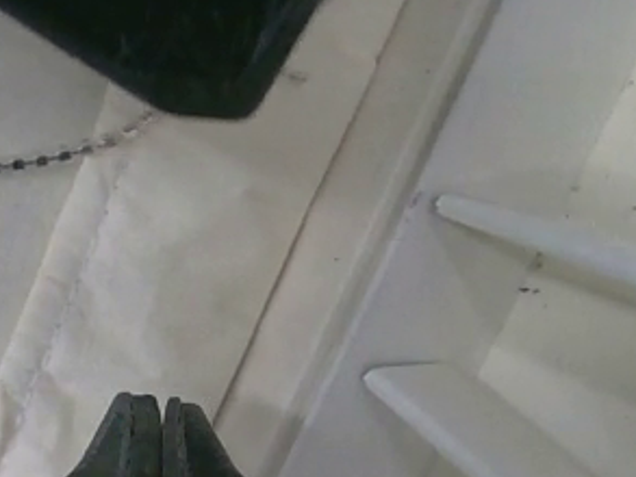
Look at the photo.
[request] How far from the camera would you say the point at (417, 172) is in centimeters? Digits only.
[reply] 16.0
[request] How far from the camera would you say the point at (51, 332) is in centimeters? Digits only.
[reply] 15.1
[request] How far from the camera would you say the point at (344, 423) is in centimeters? Digits only.
[reply] 16.9
[request] How far from the camera would you say the point at (307, 447) is in centimeters? Digits only.
[reply] 16.3
